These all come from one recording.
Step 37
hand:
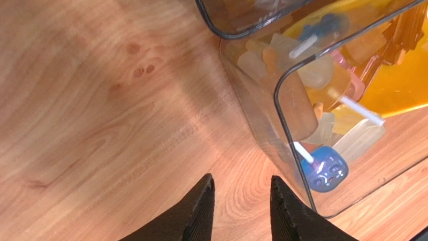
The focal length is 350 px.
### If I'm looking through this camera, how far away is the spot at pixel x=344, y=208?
24.7cm.

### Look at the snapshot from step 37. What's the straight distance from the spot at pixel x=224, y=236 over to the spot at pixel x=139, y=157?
8.4cm.

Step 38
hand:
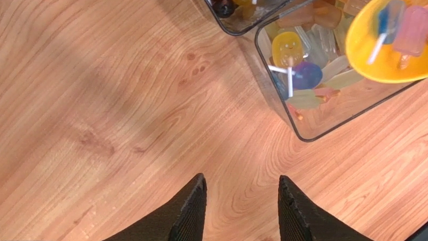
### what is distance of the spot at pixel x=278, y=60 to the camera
23.6cm.

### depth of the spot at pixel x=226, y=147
27.1cm.

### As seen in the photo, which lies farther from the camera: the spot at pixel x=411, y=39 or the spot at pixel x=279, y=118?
The spot at pixel x=279, y=118.

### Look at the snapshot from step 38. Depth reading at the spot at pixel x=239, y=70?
25.2cm.

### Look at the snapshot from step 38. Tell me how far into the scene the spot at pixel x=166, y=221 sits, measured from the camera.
9.4cm.

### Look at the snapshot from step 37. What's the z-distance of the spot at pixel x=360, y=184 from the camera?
24.1cm.

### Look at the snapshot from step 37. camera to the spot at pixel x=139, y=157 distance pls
17.8cm.

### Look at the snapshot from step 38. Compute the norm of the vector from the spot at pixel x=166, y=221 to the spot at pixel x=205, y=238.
21.5cm.

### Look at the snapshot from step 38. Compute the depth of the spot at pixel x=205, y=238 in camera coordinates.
29.6cm.

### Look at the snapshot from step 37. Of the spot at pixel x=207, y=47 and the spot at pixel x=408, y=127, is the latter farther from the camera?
Yep.

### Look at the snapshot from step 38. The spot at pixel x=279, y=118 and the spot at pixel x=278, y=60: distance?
5.2cm.

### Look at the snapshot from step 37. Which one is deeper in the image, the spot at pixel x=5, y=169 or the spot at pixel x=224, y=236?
The spot at pixel x=224, y=236.

